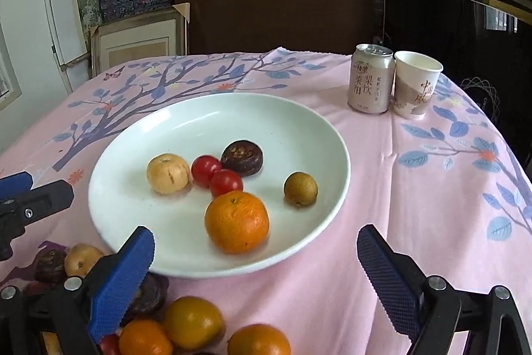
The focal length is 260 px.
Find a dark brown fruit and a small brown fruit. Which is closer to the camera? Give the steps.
Dark brown fruit: at (241, 158), depth ~ 25.0 cm
Small brown fruit: at (300, 188), depth ~ 21.9 cm
Depths: 21.9 < 25.0
Closer to the camera: small brown fruit
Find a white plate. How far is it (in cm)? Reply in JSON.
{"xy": [178, 128], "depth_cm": 32.7}
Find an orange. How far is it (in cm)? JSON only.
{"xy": [236, 222], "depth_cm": 17.4}
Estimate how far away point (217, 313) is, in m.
0.14
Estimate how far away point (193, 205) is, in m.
0.23
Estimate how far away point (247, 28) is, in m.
1.07
